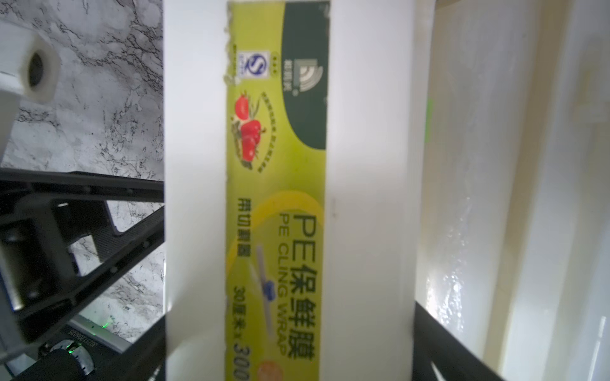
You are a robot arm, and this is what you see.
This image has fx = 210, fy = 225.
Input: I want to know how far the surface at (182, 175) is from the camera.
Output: 6.4 cm
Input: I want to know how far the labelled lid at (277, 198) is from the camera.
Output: 6.3 cm
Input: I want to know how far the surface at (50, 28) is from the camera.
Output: 24.5 cm
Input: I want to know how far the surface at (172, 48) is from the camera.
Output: 6.1 cm
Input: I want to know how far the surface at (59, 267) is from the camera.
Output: 8.7 cm
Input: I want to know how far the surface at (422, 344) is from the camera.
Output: 7.6 cm
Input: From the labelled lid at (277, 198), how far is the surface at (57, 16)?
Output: 37.0 cm
